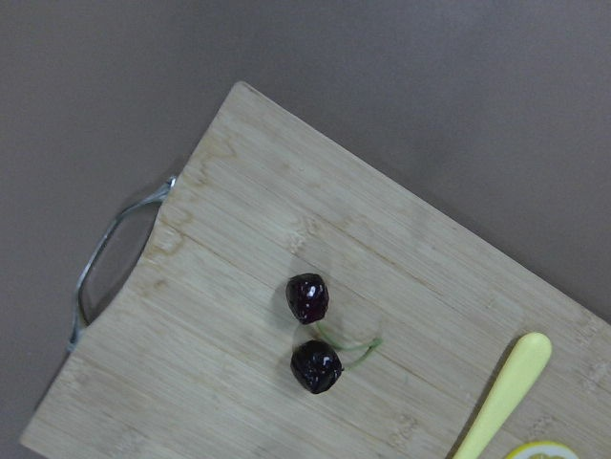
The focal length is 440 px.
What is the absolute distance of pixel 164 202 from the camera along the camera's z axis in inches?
9.24

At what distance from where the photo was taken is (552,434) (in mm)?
267

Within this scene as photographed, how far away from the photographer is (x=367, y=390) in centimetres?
25.6

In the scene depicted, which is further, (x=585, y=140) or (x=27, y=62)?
(x=585, y=140)

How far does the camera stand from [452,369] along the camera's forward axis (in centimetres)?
25.7

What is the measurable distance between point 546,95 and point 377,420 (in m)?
0.21

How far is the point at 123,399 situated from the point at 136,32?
0.20 meters

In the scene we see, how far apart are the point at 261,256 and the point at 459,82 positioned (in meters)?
0.15

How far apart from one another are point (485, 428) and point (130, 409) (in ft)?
0.67

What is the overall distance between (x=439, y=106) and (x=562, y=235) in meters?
0.11

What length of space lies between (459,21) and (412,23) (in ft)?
0.09

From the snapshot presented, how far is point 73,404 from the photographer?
248mm

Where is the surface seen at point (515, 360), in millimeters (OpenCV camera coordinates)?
(119, 76, 252)

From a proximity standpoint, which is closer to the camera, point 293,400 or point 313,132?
point 313,132

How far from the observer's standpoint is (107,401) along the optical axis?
0.25 metres

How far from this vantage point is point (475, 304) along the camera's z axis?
0.25m

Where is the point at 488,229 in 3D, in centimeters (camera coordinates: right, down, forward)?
(10.8, 0.1, 26.3)

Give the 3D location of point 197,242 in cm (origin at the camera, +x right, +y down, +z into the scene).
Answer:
(-5.9, 0.8, 23.9)

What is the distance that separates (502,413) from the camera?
25.6cm

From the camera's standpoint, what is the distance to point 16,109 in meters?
0.24
